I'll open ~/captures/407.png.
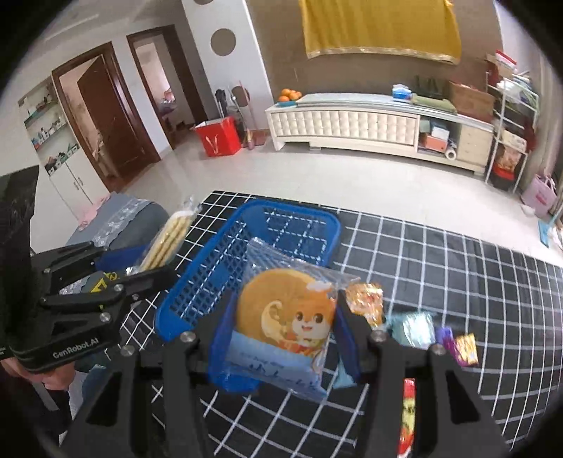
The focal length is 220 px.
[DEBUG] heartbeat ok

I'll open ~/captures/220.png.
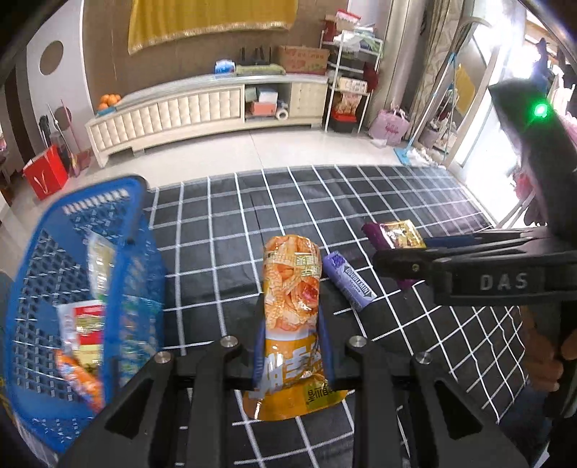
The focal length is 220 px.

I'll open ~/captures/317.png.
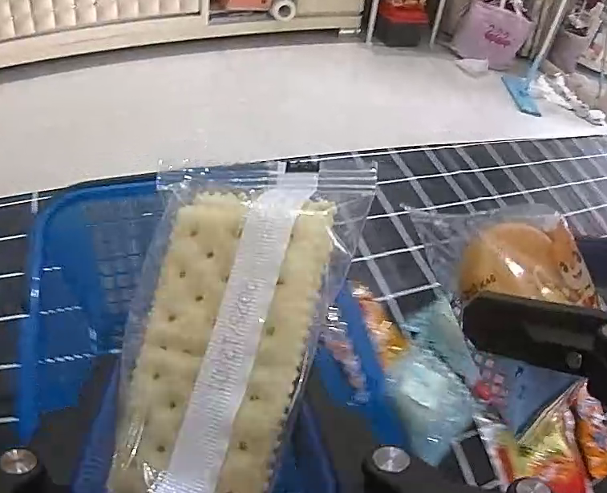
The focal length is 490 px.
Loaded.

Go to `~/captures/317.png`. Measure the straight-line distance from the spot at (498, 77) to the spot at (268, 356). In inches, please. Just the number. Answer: 78.8
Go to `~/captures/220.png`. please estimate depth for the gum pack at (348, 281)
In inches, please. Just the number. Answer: 10.0
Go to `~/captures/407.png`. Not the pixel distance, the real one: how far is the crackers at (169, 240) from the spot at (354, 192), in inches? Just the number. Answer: 47.8
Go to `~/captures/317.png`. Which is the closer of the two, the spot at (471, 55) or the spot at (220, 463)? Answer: spot at (220, 463)
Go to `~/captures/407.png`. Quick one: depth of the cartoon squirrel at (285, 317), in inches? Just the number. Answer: 3.9
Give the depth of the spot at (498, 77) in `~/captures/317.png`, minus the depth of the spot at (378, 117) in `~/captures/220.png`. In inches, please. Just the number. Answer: 13.8
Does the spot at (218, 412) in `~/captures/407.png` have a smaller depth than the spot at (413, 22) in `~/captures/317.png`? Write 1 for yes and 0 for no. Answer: 1
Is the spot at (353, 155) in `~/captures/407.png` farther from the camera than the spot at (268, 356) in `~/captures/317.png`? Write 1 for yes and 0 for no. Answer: 1
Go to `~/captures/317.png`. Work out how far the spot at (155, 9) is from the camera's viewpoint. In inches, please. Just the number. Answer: 55.6
